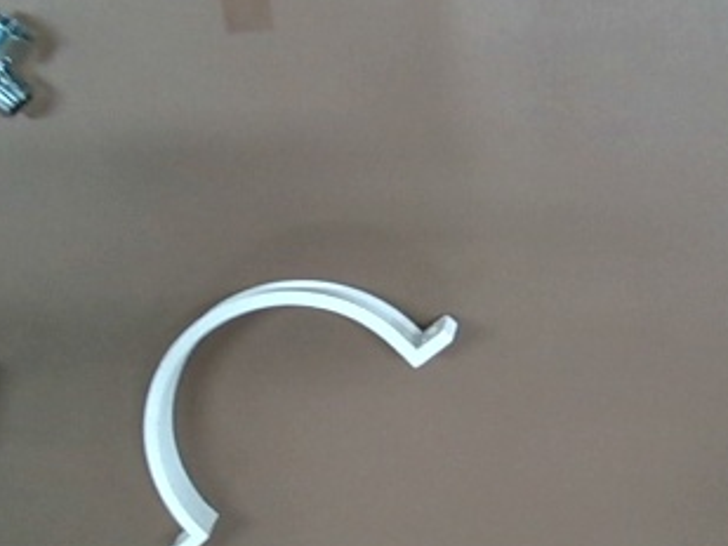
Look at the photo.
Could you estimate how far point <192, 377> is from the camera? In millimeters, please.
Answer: 504 millimeters
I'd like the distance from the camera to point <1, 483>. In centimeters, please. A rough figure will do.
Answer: 53 centimeters
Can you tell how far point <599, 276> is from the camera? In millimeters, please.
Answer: 467 millimeters
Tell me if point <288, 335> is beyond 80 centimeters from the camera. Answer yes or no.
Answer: No
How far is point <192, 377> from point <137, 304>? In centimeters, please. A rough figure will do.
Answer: 5 centimeters
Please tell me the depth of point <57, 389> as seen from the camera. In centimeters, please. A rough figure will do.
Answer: 51 centimeters
